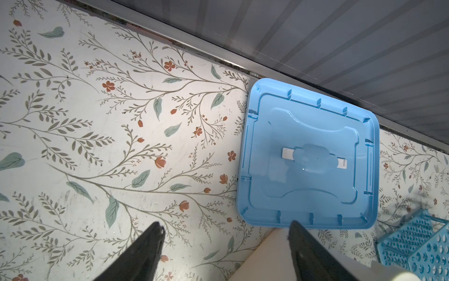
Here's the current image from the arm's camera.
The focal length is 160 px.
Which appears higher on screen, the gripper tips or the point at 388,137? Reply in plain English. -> In the photo, the point at 388,137 appears higher than the gripper tips.
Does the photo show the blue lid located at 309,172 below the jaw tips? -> No.
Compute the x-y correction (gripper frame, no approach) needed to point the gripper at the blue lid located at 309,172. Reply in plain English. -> The sideways and vertical offset from the gripper's axis to the blue lid located at 309,172 is 17.4 cm right and 10.8 cm down.
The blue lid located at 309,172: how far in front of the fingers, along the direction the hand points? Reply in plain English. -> Moving straight along its axis, the tool tip reaches the level of the blue lid located at 309,172 after 19.4 cm.
